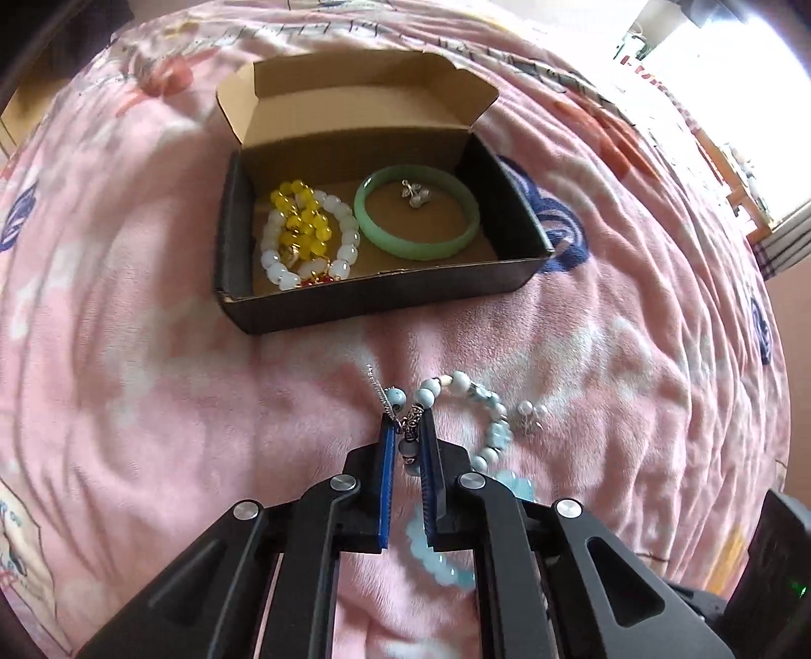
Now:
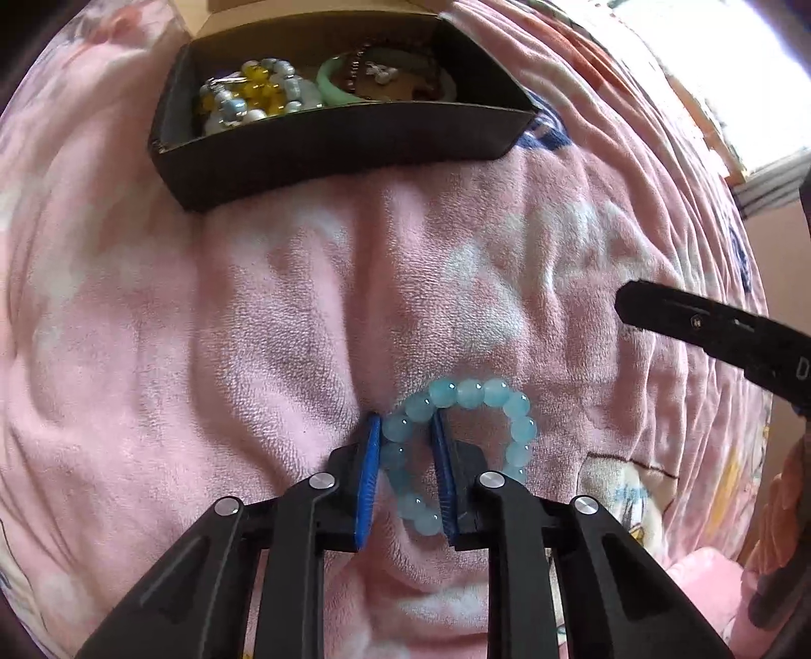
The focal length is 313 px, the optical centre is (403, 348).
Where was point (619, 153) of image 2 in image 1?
[635, 258]
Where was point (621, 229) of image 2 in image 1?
[625, 344]
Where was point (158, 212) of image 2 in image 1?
[223, 329]
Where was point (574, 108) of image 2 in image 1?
[596, 212]
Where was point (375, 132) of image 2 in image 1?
[404, 290]
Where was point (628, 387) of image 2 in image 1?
[613, 491]
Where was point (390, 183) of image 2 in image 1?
[416, 322]
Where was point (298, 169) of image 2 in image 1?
[341, 313]
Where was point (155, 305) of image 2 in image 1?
[221, 408]
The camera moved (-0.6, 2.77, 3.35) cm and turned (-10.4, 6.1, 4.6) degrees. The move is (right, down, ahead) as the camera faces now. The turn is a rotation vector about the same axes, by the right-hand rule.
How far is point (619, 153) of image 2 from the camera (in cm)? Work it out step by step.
Match in image 1: (635, 258)
Lens distortion: too large to triangulate
Estimated depth ≈ 15.9 cm
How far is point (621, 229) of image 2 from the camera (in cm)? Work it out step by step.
Match in image 1: (625, 344)
Lens distortion: too large to triangulate
Estimated depth ≈ 14.9 cm
